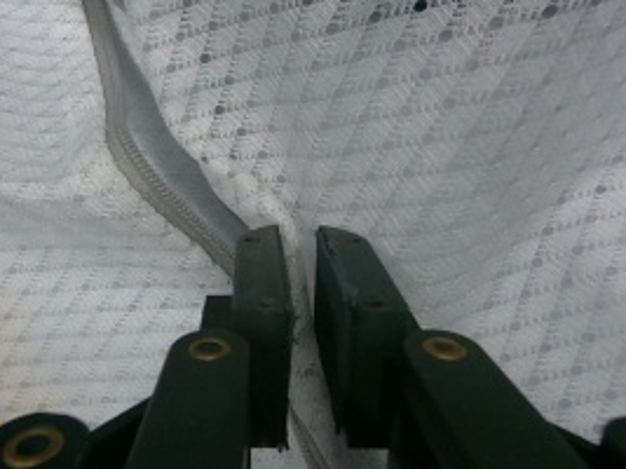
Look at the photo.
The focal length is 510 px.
- Quick one: depth of the zipper strip at [158, 162]? Answer in a sentence.
- The zipper strip at [158, 162] sits 12.3cm from the camera.
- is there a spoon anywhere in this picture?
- no, there's no spoon in view.
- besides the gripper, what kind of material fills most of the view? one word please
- mesh
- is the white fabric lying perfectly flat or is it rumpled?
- it's rumpled, with folds and creases in it.
